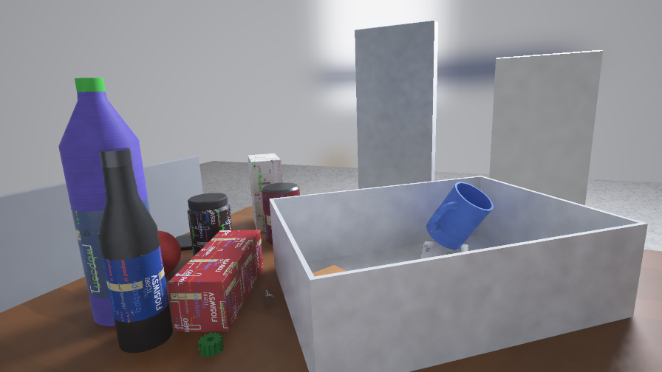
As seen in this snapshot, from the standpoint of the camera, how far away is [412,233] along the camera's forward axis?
2.306ft

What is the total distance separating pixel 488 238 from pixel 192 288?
52.6 cm

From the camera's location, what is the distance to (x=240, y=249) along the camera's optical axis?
55.2cm

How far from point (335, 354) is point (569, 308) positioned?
0.912 ft

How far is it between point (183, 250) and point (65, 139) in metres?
0.340

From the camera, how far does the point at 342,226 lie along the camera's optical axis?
0.661 meters

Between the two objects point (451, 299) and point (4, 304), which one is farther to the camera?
point (4, 304)

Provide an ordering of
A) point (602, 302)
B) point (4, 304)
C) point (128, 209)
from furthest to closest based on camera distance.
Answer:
point (4, 304)
point (602, 302)
point (128, 209)

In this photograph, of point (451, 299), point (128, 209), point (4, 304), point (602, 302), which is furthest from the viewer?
point (4, 304)

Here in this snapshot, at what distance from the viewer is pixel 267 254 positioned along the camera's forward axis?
0.703 meters

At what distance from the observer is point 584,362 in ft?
1.297

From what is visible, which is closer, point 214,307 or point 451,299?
point 451,299

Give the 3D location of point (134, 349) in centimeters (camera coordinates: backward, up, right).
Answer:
(-43.8, -18.8, -22.5)

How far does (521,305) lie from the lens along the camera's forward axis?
415 mm

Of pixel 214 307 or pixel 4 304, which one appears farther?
pixel 4 304

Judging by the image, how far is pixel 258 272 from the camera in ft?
2.025

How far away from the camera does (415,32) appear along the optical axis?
227.7 cm

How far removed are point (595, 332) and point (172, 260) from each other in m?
0.587

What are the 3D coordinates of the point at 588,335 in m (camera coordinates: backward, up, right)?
(-0.437, -0.171, 0.294)

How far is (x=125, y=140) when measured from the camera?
469 millimetres

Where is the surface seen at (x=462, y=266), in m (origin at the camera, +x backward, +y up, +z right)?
(-0.382, -0.081, 0.132)

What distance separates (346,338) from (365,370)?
0.043 m

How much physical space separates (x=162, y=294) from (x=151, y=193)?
0.575m
